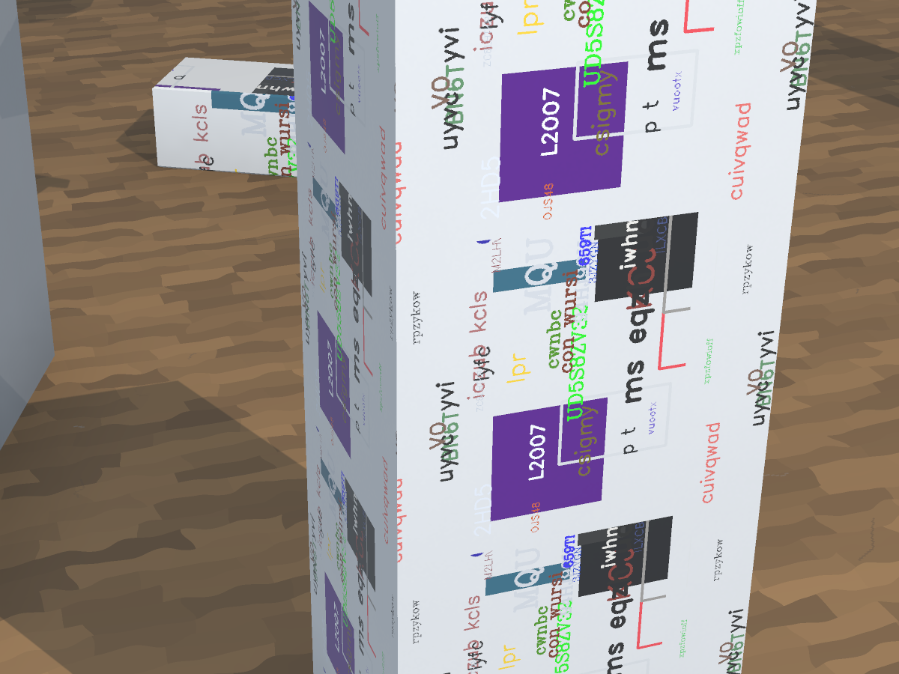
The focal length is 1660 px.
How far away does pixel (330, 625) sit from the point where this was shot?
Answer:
0.358 m.
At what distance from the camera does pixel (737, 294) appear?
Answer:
0.297 m.
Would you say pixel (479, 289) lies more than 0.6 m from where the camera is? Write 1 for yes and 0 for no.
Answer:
0
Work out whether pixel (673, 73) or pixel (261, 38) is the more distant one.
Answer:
Pixel (261, 38).
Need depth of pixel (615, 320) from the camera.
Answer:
0.290 m.
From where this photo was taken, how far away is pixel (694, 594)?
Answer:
0.325 m.
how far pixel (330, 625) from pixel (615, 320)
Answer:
0.109 m.
